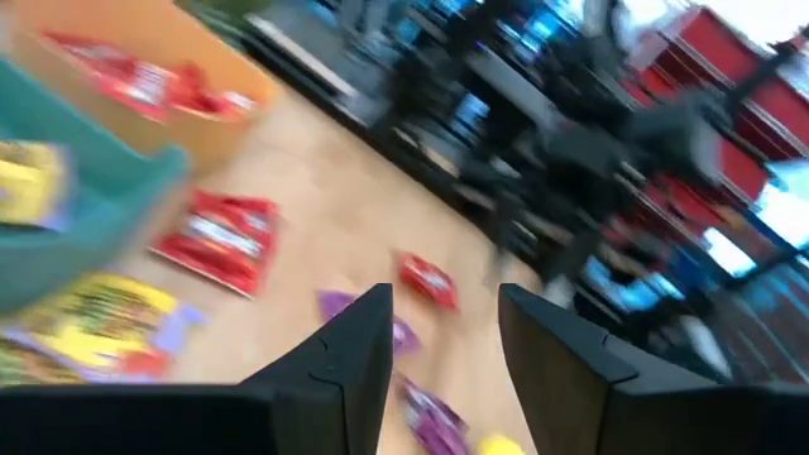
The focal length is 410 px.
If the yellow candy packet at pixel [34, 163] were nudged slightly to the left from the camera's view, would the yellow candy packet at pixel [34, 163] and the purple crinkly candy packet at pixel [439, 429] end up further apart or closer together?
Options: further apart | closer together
further apart
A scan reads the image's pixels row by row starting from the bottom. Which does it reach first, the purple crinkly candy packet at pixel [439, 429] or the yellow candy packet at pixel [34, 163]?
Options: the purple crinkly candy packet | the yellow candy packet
the purple crinkly candy packet
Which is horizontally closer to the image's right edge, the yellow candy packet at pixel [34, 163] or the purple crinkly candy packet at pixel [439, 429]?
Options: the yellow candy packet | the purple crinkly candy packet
the purple crinkly candy packet
